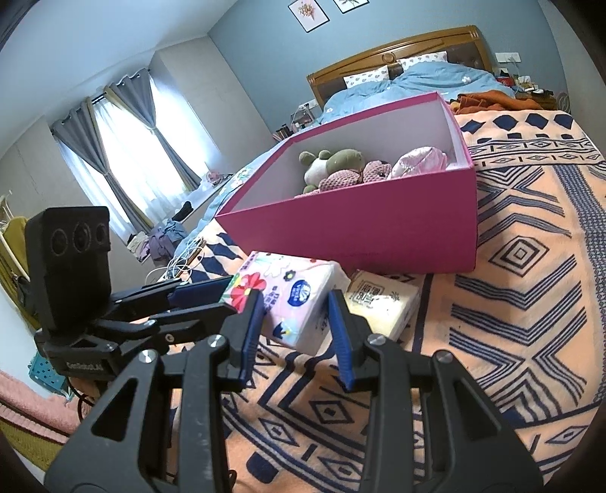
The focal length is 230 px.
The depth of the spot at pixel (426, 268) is 19 cm.
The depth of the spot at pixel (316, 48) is 176 cm.
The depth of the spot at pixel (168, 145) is 221 cm.
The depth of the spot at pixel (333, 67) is 179 cm.
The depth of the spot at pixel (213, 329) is 11 cm.
